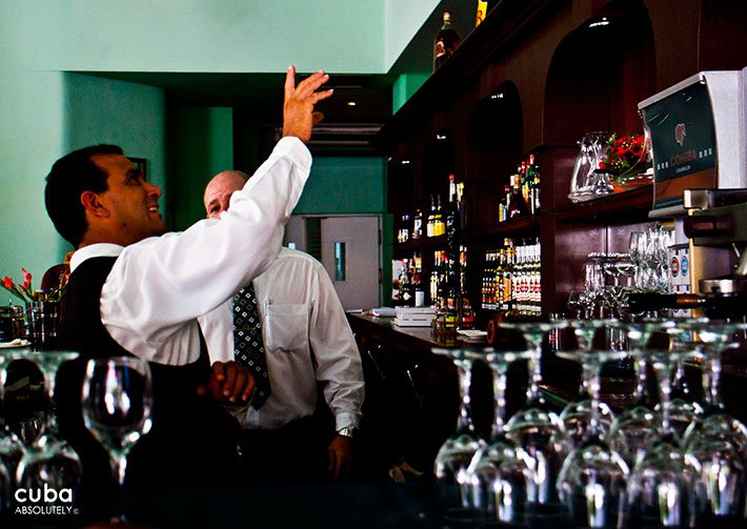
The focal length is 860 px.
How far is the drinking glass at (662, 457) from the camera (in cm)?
102.1
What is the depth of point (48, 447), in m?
1.09
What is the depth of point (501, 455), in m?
1.07
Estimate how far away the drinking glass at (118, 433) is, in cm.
104.9
